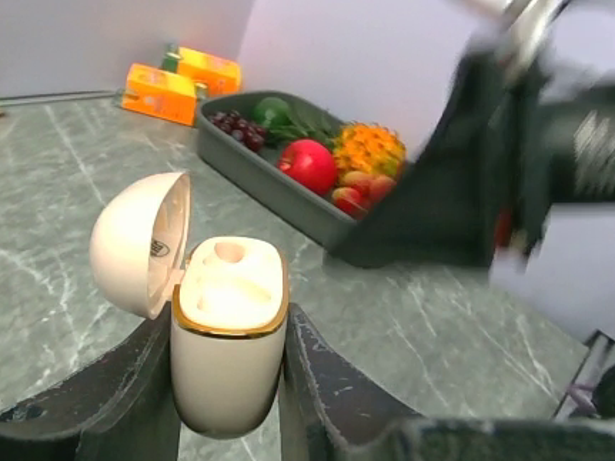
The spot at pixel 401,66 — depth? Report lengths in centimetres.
83.3 centimetres
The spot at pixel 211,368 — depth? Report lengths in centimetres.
10.2 centimetres
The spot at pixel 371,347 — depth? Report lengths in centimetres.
57.2 centimetres
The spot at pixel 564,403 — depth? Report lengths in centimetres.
61.5 centimetres
